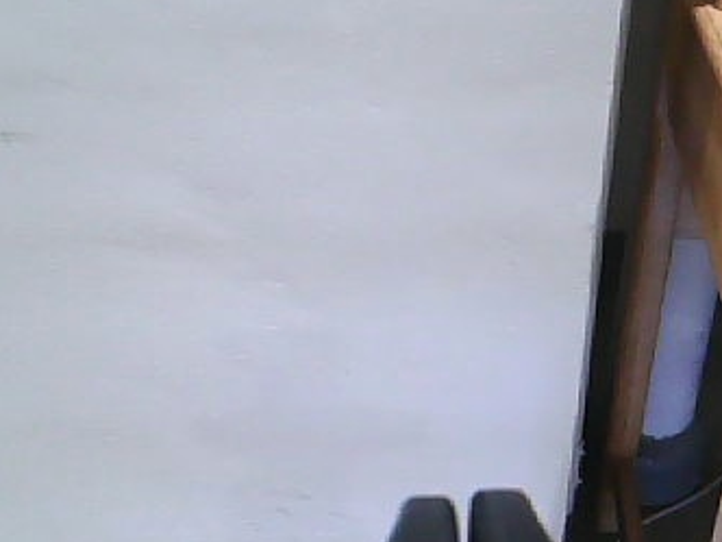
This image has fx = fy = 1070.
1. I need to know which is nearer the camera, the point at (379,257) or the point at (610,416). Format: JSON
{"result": "point at (379,257)"}
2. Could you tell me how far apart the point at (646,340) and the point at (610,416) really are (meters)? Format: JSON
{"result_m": 0.126}
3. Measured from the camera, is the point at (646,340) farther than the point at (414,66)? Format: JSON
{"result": true}
